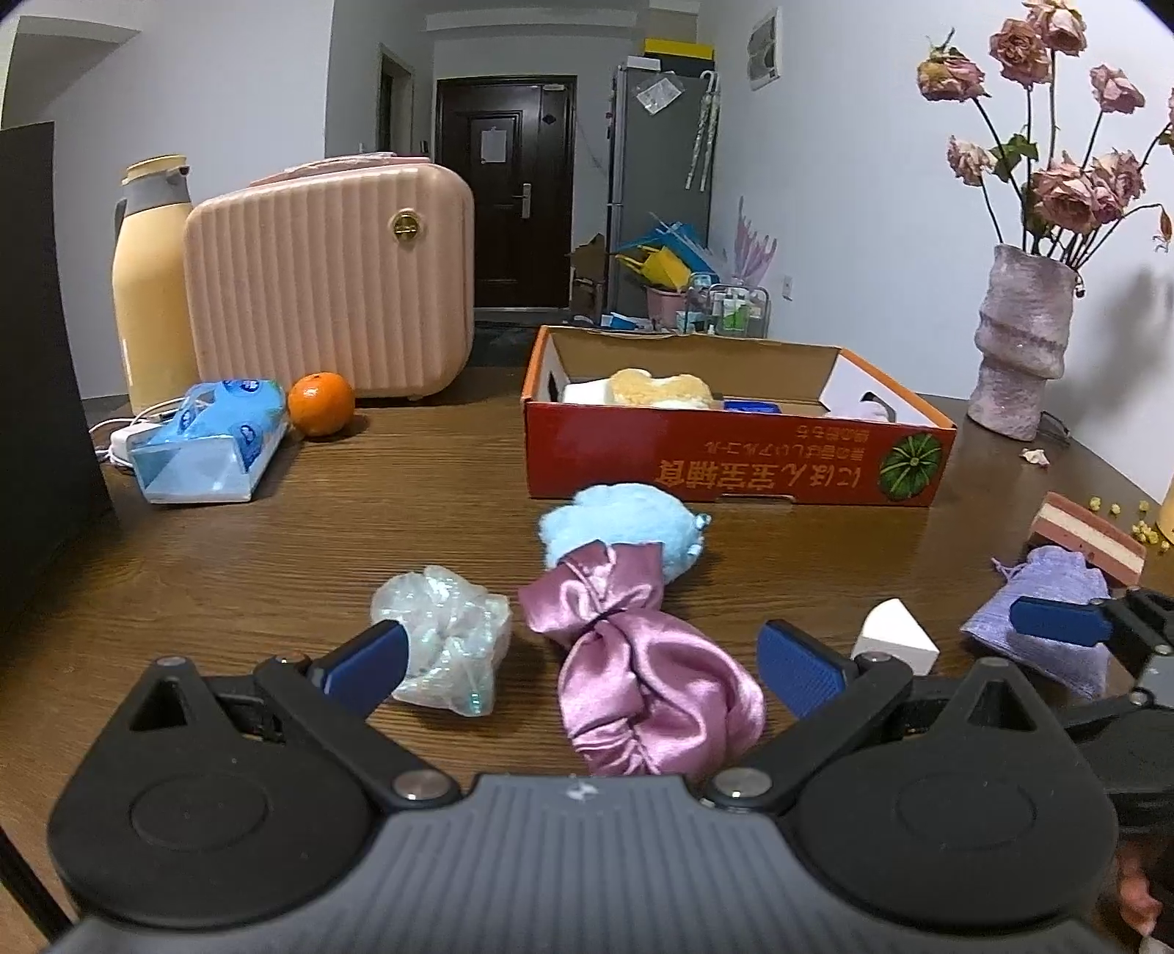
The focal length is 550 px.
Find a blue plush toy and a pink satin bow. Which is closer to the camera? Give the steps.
Blue plush toy: pixel (609, 511), depth: about 29.8 cm
Pink satin bow: pixel (650, 700), depth: about 18.9 cm
Comparison: 18.9 < 29.8
Answer: pink satin bow
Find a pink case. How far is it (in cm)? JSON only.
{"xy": [340, 266], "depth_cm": 44.5}
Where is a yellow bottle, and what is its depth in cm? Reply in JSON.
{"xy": [152, 210], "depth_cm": 41.2}
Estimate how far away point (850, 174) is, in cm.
125.7
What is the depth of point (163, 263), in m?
0.431
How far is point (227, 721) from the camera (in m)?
0.066
